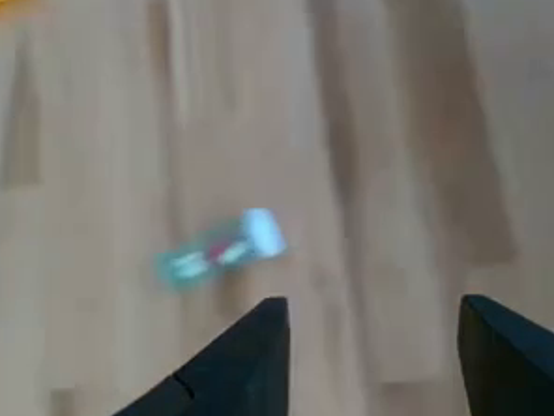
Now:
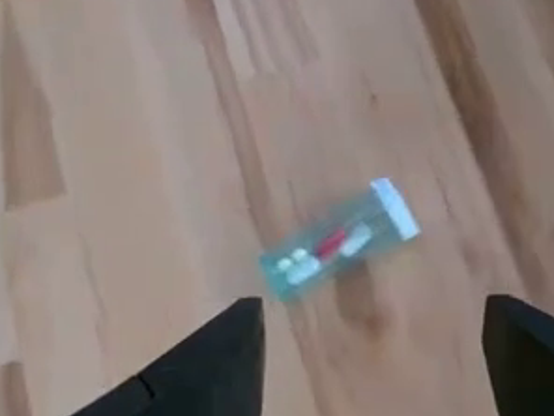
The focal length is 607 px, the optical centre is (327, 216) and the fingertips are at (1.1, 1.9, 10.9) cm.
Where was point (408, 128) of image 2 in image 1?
[293, 172]
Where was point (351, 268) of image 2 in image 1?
[229, 272]
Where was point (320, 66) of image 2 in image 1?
[237, 115]
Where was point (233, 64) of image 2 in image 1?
[175, 105]
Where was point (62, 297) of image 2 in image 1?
[25, 263]
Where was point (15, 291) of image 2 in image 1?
out of view
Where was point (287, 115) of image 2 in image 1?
[207, 149]
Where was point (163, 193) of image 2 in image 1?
[108, 196]
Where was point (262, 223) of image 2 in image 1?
[174, 229]
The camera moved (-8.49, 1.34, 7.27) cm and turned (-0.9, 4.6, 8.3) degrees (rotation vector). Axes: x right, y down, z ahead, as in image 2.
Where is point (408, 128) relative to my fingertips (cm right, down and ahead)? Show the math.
Same point in image 1: (293, 172)
Lens distortion: small
Without the rotation = (293, 172) rotated by (0.9, -4.6, -8.3) degrees = (237, 171)
Shift in x = 237 − 408 = -171 px
Pixels from centre = 237 − 327 = -90 px
Depth = (focal length × move right − pixels from centre × move ahead) / shift = (607 × (-8.49) − (-90) × 7.27) / (-171) = (-5153.43 − (-654.3)) / (-171) = -4499.13 / (-171) = 26.3 cm
Right of the camera = (x − centre x) × depth / focal length = (408 − 327) × 26.3 / 607 = 3.5 cm
Down from the camera = (y − centre y) × depth / focal length = (128 − 216) × 26.3 / 607 = -3.8 cm
From the fingertips = (right, down, depth) − fingertips = (3.5, -3.8, 26.3) − (1.1, 1.9, 10.9) = (2.4, -5.7, 15.4) cm
Is that point where the fingertips would close? no
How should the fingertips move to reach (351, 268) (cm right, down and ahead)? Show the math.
Same point in image 1: (229, 272)
Lens distortion: small
Without the rotation = (229, 272) rotated by (0.9, -4.6, -8.3) degrees = (187, 281)
Shift in x = 187 − 351 = -164 px
Pixels from centre = 187 − 327 = -140 px
Depth = (focal length × move right − pixels from centre × move ahead) / shift = (607 × (-8.49) − (-140) × 7.27) / (-164) = (-5153.43 − (-1017.8)) / (-164) = -4135.63 / (-164) = 25.2 cm
Right of the camera = (x − centre x) × depth / focal length = (351 − 327) × 25.2 / 607 = 1.0 cm
Down from the camera = (y − centre y) × depth / focal length = (268 − 216) × 25.2 / 607 = 2.2 cm
From the fingertips = (right, down, depth) − fingertips = (1.0, 2.2, 25.2) − (1.1, 1.9, 10.9) = (-0.1, 0.3, 14.3) cm
Is that point where the fingertips would close? no
